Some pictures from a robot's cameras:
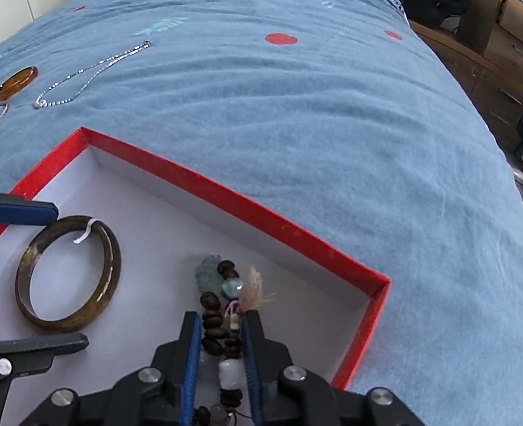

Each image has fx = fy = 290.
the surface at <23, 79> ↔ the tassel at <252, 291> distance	42.8 cm.
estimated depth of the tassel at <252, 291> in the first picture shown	12.8 cm.
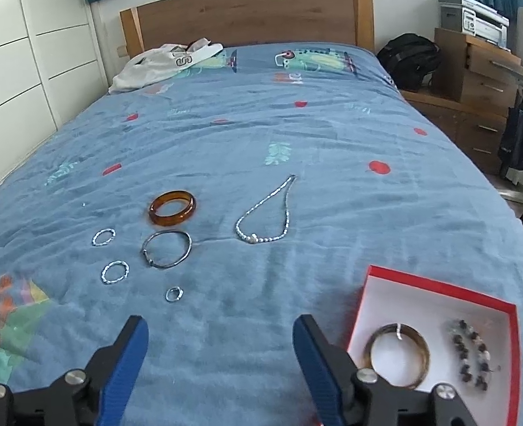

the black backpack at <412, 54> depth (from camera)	127.6 cm.
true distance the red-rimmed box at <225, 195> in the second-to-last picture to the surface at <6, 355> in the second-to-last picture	12.4 cm.
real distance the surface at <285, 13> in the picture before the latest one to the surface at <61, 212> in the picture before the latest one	50.0 cm.
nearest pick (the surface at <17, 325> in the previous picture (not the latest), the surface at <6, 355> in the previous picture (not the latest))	The surface at <6, 355> in the previous picture (not the latest).
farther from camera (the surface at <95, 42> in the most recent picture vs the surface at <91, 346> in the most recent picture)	The surface at <95, 42> in the most recent picture.
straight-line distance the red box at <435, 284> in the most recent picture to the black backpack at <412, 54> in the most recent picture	155.4 cm.
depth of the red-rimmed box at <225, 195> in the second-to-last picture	13.0 cm.
